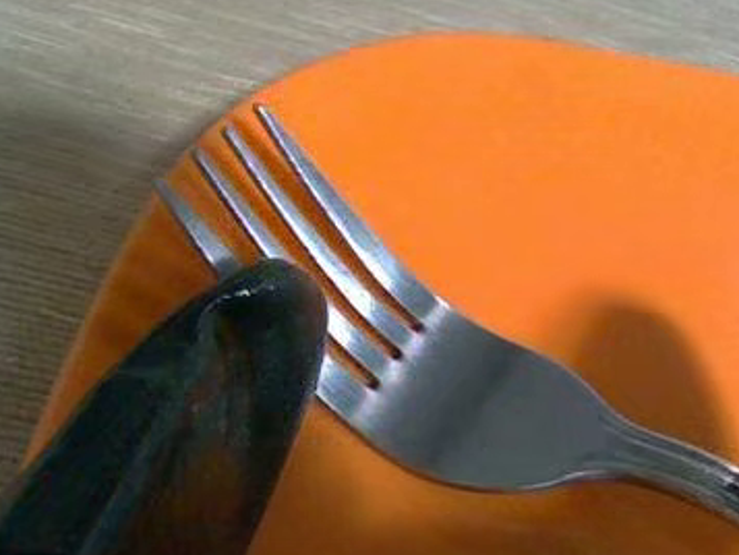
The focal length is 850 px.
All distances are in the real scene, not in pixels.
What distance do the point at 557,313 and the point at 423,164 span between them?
0.034 meters

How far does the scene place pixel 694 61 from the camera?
0.200m

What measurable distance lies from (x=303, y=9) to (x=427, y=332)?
0.103m

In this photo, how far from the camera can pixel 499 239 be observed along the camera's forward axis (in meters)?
0.135

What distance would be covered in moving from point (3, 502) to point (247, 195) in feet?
0.235

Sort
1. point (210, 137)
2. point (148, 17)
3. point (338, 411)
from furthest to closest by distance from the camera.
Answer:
point (148, 17)
point (210, 137)
point (338, 411)

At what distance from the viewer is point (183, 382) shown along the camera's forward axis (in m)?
0.076

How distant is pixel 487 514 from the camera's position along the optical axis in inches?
4.13

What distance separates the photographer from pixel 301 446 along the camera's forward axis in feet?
0.360

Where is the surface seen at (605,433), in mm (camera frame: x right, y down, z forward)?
(32, 21, 110)

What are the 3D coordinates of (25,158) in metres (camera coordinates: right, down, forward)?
(-0.056, -0.020, 0.149)

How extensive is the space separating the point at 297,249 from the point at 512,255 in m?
0.034

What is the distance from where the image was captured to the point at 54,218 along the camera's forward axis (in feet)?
0.456

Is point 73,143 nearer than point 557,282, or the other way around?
point 557,282

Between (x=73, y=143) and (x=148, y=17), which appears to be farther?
(x=148, y=17)

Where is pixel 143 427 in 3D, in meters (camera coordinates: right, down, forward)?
(-0.018, 0.012, 0.071)

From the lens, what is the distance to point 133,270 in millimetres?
120

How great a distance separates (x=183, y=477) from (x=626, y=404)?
6.8 cm

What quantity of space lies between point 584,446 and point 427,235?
0.042 metres

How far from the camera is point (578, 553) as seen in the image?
10.2 cm

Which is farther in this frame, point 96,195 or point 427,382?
point 96,195

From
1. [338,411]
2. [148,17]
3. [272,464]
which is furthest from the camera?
[148,17]

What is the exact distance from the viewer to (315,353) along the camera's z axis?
0.317ft
